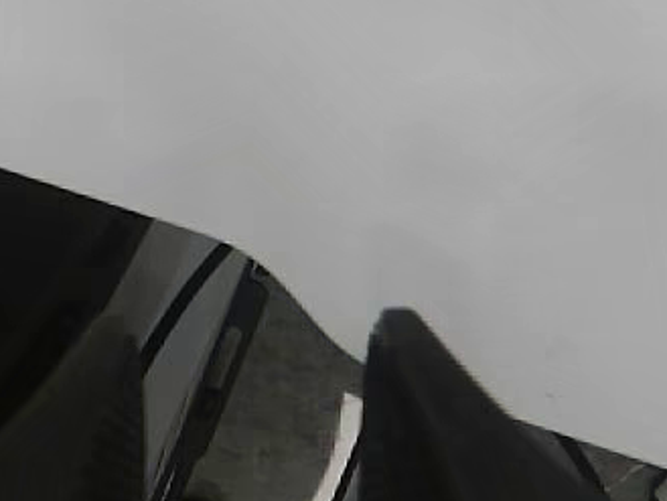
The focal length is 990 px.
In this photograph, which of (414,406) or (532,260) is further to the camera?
(532,260)

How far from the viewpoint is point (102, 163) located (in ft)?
0.889

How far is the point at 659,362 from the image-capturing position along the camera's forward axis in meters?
0.297

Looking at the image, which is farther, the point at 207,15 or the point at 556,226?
the point at 556,226

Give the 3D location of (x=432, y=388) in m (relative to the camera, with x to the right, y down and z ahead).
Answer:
(0.009, 0.013, 0.100)

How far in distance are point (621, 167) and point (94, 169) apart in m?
0.143

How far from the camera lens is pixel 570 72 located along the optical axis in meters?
0.259

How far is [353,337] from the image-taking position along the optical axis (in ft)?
0.969

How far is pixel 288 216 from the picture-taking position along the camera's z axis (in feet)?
0.912

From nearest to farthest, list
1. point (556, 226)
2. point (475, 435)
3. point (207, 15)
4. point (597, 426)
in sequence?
point (475, 435) → point (207, 15) → point (556, 226) → point (597, 426)

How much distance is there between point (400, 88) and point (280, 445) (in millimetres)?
942

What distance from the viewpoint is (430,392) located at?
99mm

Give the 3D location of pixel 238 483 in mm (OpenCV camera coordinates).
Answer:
(-111, 266, 1184)

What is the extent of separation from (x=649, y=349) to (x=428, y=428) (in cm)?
21.9

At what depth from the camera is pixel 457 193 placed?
0.275 meters

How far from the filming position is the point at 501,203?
10.87 inches

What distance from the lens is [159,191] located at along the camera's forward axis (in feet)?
0.902

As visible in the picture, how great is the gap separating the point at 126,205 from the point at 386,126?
7.6cm

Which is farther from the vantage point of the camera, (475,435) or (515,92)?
(515,92)

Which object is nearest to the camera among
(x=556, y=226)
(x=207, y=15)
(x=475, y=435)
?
(x=475, y=435)

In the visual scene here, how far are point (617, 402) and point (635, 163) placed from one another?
2.92 inches

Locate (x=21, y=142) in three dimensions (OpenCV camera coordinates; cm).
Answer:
(-8.6, -2.9, 26.8)

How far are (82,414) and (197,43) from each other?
17.8 cm
